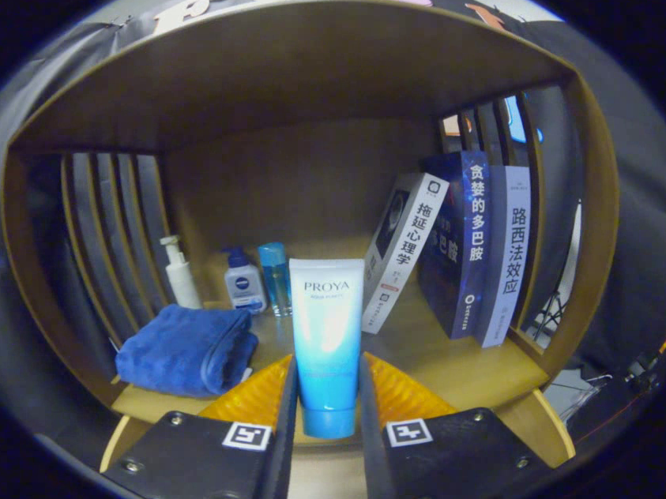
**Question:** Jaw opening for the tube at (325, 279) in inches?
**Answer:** 1.3

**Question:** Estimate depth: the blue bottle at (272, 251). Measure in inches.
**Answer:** 14.9

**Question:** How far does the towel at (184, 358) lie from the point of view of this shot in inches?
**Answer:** 9.1

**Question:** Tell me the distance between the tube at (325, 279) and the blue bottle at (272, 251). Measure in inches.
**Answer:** 10.7

